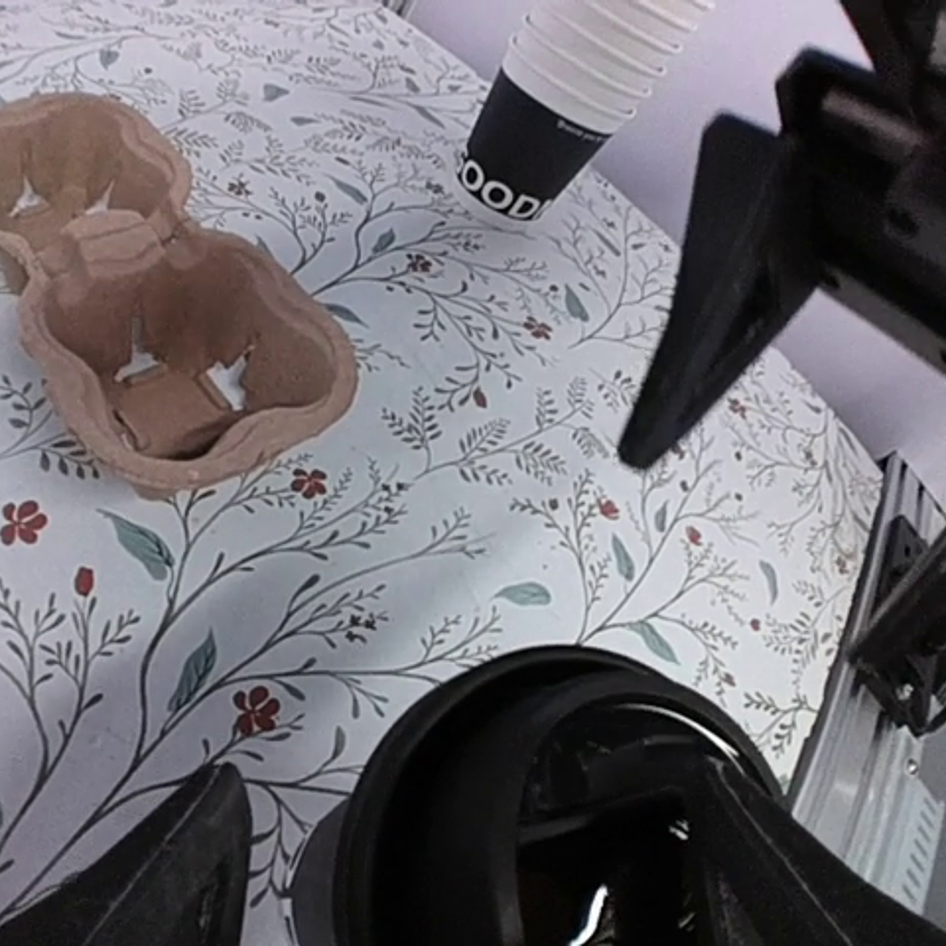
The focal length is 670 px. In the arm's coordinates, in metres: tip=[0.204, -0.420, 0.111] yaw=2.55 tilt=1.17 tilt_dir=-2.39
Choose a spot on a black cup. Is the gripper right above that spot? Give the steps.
Black cup: at (540, 138)
Going straight down, the gripper lands at: (467, 803)
Offset right in the image ≈ 0.064 m
Offset up in the image ≈ 0.351 m
Image right, in the arm's axes = (cos(yaw), sin(yaw)) = (cos(2.55), sin(2.55)) = (-0.830, 0.558)
Image up, in the arm's axes = (-sin(yaw), cos(yaw)) = (-0.558, -0.830)
Move = offset right × image right + offset up × image up = 0.064 × (-0.830, 0.558) + 0.351 × (-0.558, -0.830) = (-0.249, -0.256) m
Target = tip + move = (0.204, -0.420) + (-0.249, -0.256) = (-0.045, -0.676) m
Length of the move = √((-0.249)² + (-0.256)²) = 0.357 m
Lined up (within 0.02 m)? 0.357 ≥ 0.02, so no
